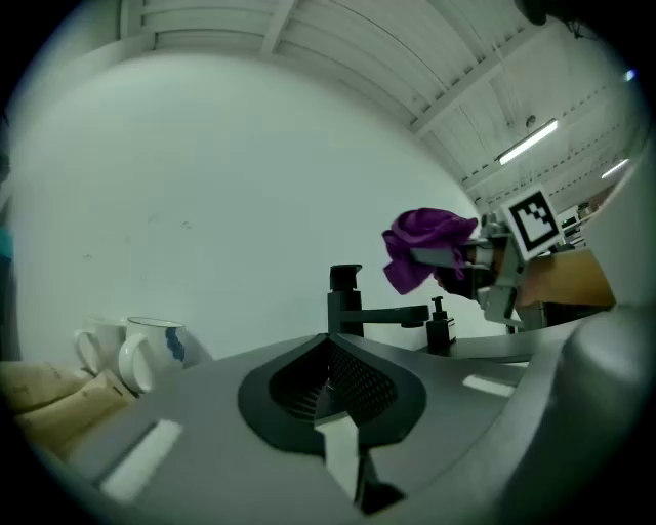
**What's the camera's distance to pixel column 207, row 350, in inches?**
Roughly 6.8 in.

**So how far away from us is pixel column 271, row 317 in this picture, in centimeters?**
Roughly 23.4 cm.

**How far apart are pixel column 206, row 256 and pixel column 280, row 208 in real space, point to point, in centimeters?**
Roughly 16.7 cm.

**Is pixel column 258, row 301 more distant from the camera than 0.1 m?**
Yes.

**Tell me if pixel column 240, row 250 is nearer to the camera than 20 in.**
Yes.

